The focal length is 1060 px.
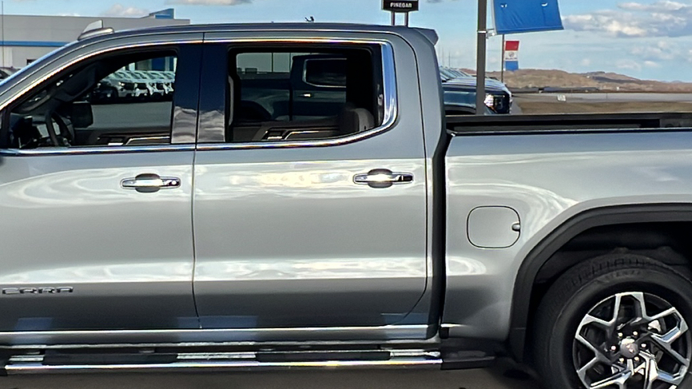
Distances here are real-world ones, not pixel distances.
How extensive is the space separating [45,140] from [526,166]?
7.70ft

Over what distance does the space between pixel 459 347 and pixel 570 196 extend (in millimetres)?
856

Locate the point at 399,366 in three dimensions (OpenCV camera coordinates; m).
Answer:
(0.24, 0.77, 4.80)

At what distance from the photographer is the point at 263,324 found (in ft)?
16.0

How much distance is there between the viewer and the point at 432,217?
4.79 metres

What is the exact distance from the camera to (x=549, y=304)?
16.2 ft

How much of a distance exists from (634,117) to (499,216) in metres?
1.99

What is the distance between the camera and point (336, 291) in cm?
479

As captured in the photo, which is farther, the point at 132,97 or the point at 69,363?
the point at 132,97

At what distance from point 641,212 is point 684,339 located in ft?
2.04

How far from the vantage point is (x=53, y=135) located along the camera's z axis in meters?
5.33

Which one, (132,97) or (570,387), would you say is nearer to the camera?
(570,387)

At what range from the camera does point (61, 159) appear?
4.69 meters

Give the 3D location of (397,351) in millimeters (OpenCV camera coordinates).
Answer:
(233, 720, 4886)

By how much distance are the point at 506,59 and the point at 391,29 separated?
131 ft

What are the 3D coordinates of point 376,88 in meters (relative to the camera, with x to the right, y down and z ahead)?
(0.14, -0.50, 5.02)

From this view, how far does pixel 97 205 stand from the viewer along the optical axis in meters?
4.64

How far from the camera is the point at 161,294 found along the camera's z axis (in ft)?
15.4

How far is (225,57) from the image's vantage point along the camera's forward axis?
194 inches

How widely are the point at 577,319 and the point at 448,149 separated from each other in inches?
38.2

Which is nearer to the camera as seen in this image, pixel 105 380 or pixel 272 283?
pixel 272 283
